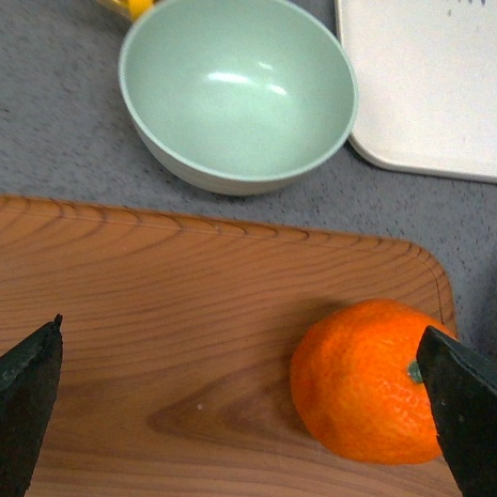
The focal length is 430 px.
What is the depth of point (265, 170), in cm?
27.5
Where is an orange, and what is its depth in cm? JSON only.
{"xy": [359, 401], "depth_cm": 16.4}
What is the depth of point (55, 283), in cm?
23.3
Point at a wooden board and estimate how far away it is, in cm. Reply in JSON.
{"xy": [188, 310], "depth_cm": 23.7}
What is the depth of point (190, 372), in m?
0.23
